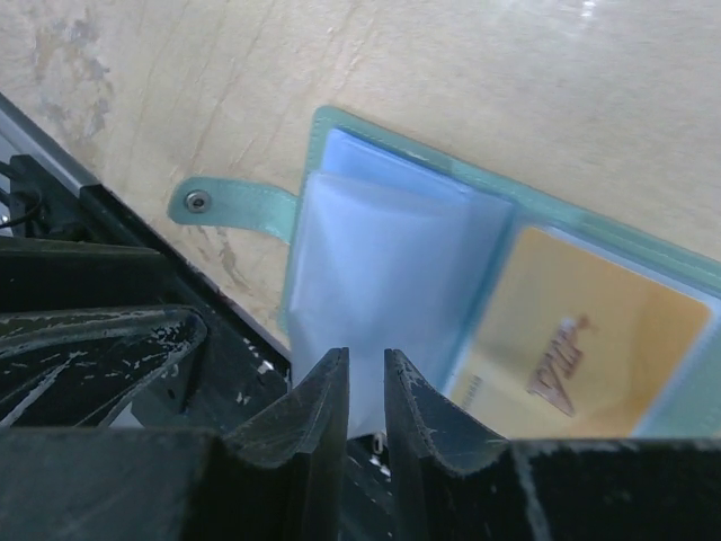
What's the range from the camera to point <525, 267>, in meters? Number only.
0.153
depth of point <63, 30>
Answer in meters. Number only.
0.275
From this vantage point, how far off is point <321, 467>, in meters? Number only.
0.074
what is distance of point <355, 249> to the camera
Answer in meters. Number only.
0.168
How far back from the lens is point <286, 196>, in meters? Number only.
0.207
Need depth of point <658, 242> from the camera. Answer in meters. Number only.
0.131
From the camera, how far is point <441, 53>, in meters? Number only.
0.154
